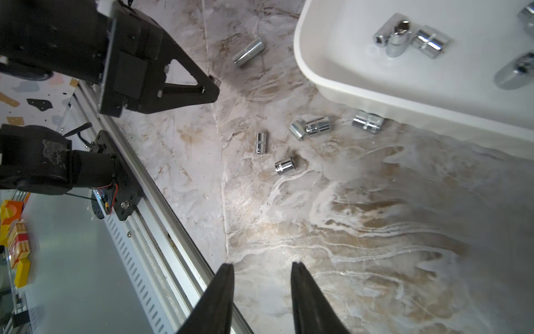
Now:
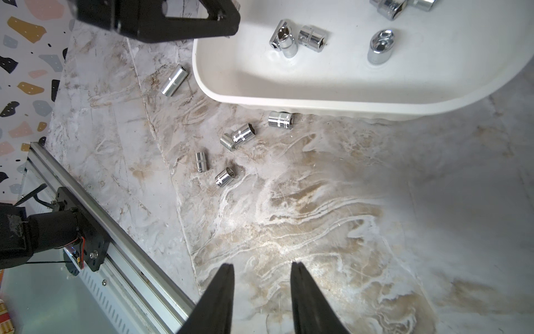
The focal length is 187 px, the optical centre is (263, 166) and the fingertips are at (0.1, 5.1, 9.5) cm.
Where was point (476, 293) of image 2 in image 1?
out of view
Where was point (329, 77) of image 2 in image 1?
[438, 90]
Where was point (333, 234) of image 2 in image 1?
[399, 259]
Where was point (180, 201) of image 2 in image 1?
[226, 177]
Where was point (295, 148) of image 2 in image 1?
[374, 156]
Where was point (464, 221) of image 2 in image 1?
out of view
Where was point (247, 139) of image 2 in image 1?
[321, 132]
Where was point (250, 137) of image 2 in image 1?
[325, 131]
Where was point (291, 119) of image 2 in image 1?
[382, 124]
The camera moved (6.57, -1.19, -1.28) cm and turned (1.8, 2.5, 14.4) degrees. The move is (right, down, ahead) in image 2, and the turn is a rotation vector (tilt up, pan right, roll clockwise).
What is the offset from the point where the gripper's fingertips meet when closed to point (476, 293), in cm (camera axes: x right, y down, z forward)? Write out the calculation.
Match in image 1: out of view, so can't triangulate
Depth by eye ≈ 14.9 cm
Right of the camera ≈ 17.0 cm
Down from the camera ≈ 9.5 cm
From the fingertips = (right, down, depth) − fingertips = (17.0, 9.5, 14.9) − (0.1, 5.1, 9.5) = (16.9, 4.4, 5.4) cm
Would closing now pinch that exact spot? no
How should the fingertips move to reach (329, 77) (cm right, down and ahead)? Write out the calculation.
Match in image 1: (438, 90)
Lens distortion: small
With the camera's turn undone = (438, 90) rotated by (-1.8, -2.5, -14.4) degrees = (399, 61)
Disparity in x = 399 − 329 = 70 px
Pixels from centre = 399 − 263 = 136 px
Depth = (focal length × move right − pixels from centre × move ahead) ÷ disparity = (187 × 6.57 − 136 × (-1.28)) ÷ 70 = (1228.59 − (-174.08)) ÷ 70 = 1402.67 ÷ 70 = 20.0 cm
Right of the camera ≈ 7.1 cm
Down from the camera ≈ -8.8 cm
From the fingertips = (right, down, depth) − fingertips = (7.1, -8.8, 20.0) − (0.1, 5.1, 9.5) = (7.0, -13.9, 10.5) cm
Would closing now pinch that exact spot? no
